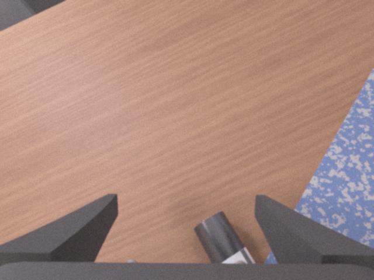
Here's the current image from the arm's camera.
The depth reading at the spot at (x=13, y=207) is 22 centimetres.
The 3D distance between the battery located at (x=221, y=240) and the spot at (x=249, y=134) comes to 10 centimetres.
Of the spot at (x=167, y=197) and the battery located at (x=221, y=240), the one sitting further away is the spot at (x=167, y=197).
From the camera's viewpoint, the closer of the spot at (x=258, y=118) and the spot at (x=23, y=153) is the spot at (x=258, y=118).
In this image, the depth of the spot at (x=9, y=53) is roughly 34 centimetres.
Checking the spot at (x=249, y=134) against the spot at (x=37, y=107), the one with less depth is the spot at (x=249, y=134).
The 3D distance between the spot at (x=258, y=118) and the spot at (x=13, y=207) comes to 26 centimetres.
